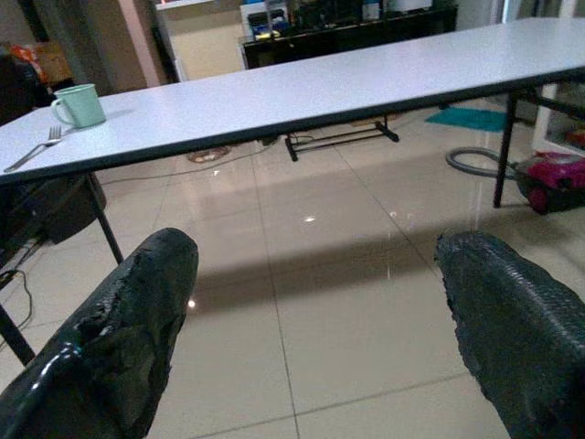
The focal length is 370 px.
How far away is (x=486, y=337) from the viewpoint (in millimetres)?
77

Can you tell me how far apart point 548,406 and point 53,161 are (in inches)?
27.86

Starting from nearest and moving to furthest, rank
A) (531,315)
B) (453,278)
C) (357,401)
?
(531,315) < (453,278) < (357,401)

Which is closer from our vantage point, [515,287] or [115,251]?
[515,287]

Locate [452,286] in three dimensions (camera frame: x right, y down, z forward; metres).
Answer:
(0.039, 0.018, 0.092)

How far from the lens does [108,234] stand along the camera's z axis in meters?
1.250

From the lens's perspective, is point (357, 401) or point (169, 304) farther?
point (357, 401)

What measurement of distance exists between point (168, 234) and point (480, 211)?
4.833 feet

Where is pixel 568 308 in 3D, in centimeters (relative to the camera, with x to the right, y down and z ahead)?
(4.6, 1.6, 6.2)

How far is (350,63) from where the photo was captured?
2.957 ft

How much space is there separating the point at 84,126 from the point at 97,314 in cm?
82.9

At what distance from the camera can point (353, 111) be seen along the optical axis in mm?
614

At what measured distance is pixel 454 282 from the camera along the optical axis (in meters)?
0.090

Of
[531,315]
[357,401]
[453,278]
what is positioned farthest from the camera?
[357,401]

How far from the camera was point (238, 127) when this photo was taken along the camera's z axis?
61.1 centimetres

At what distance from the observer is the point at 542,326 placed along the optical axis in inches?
2.42

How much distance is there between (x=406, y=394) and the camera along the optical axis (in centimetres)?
85.3

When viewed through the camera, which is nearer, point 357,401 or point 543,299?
point 543,299

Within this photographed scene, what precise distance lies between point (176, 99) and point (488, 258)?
35.18 inches

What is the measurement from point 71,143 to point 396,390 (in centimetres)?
86.1

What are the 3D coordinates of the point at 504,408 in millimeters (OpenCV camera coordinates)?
(42, 39, 74)

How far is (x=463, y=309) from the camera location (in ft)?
0.284

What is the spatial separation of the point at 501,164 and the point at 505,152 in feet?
0.146
